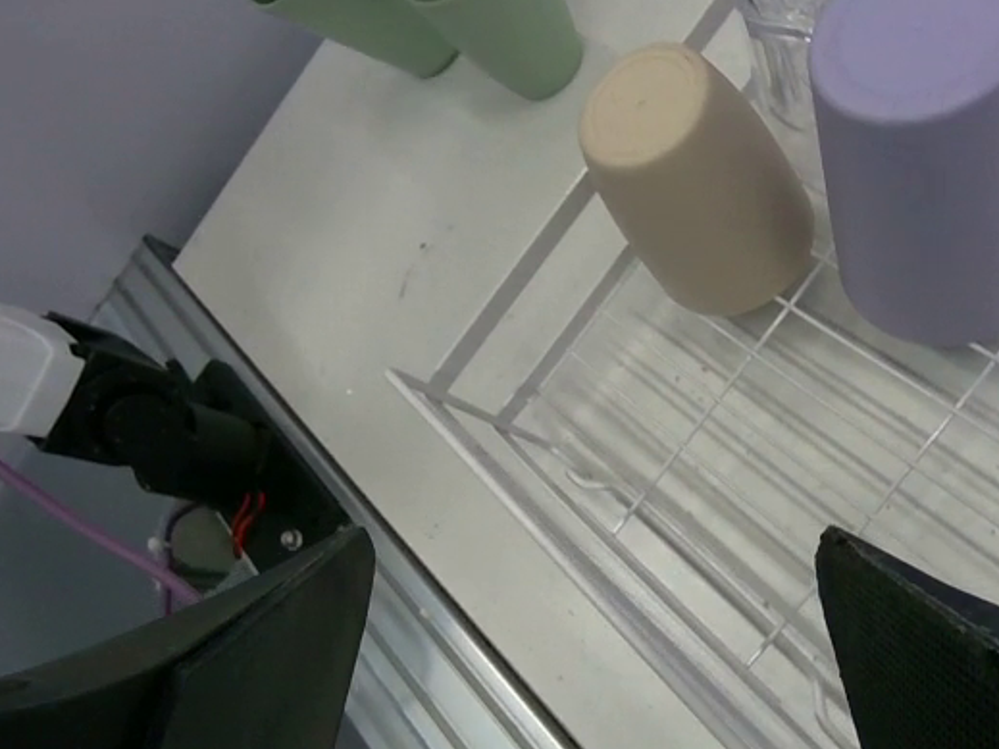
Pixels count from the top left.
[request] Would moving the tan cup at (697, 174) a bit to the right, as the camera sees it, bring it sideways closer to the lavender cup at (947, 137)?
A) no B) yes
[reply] B) yes
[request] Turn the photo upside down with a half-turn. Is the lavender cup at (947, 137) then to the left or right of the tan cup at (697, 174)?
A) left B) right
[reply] A) left
